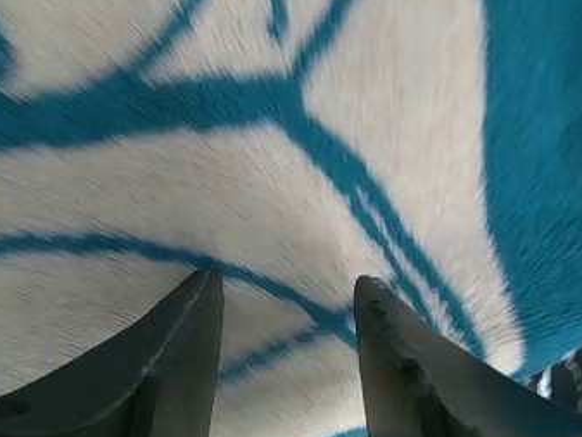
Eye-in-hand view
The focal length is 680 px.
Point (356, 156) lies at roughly 14.6 centimetres from the camera.
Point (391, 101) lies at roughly 14.6 centimetres from the camera.
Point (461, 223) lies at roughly 16.3 centimetres from the camera.
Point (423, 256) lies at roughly 16.2 centimetres from the camera.
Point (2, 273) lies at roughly 12.4 centimetres from the camera.
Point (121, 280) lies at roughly 13.3 centimetres from the camera.
